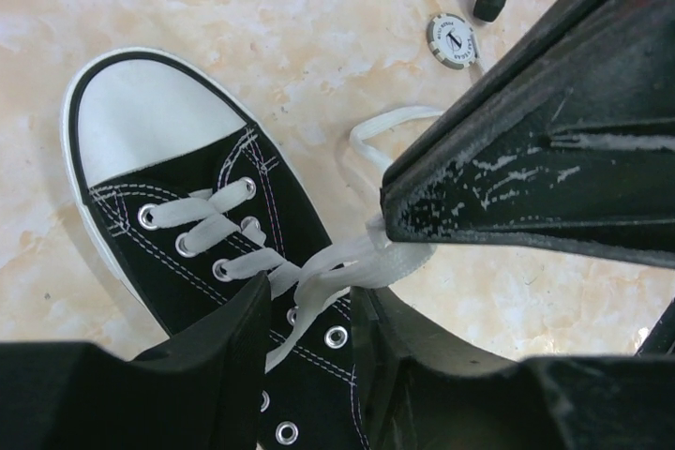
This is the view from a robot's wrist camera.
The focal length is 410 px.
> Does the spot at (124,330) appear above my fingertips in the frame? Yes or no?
No
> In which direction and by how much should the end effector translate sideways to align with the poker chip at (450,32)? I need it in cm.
right: 9.1
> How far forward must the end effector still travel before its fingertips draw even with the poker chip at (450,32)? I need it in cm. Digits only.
19.4
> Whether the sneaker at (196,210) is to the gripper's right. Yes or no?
No
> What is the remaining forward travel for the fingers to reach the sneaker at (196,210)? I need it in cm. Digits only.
2.0
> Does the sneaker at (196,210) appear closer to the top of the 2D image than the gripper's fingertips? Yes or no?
Yes
